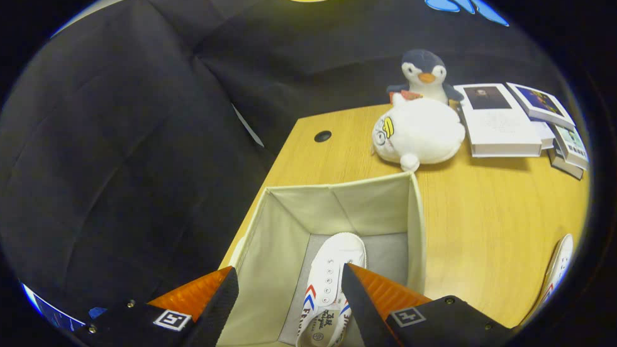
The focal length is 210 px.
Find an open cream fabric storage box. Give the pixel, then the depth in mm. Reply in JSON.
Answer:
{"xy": [265, 251], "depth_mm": 249}

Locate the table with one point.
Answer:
[485, 219]

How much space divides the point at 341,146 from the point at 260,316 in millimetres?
493

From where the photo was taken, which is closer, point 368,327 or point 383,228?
point 368,327

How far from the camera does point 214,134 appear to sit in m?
0.81

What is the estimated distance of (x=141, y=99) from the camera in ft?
1.74

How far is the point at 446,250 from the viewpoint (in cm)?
25.5

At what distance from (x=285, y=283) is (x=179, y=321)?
0.881 feet

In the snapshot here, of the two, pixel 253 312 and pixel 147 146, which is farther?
pixel 147 146

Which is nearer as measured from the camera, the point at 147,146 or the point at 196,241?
the point at 147,146

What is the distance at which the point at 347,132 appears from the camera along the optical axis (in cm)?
59.6

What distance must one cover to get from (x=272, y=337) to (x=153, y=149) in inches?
29.81

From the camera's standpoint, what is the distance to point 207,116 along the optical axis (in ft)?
2.56

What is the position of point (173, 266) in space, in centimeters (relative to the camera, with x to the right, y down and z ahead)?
(-53.7, 42.2, 62.0)

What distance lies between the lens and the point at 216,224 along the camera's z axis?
32.56 inches

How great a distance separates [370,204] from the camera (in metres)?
0.26

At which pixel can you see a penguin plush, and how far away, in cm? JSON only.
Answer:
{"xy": [423, 71], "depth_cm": 33.7}

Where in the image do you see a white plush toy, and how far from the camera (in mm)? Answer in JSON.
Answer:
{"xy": [419, 131], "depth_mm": 335}

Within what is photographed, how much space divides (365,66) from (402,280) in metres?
0.68

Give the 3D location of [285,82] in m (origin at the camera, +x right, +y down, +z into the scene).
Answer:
(-0.082, -0.412, 0.730)

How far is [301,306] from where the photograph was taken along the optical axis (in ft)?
0.93
